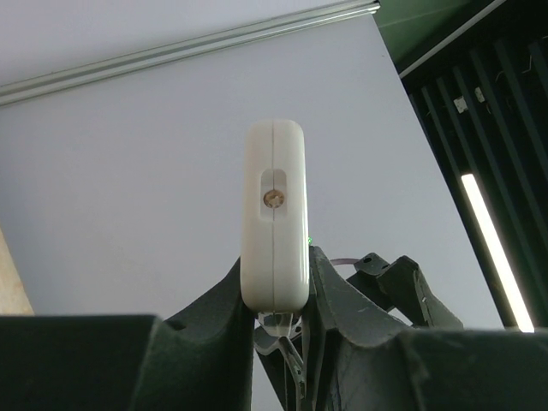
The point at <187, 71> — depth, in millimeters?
approx. 821 millimetres
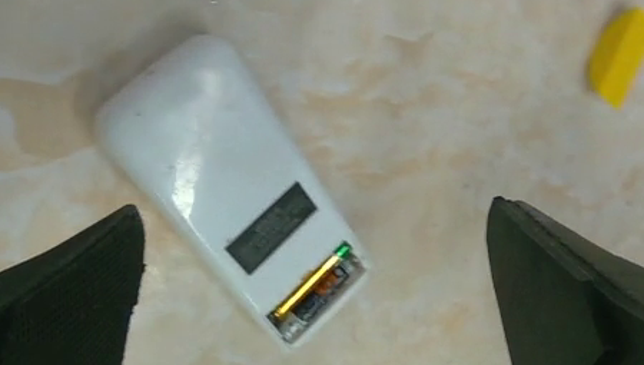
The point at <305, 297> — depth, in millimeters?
approx. 261 millimetres
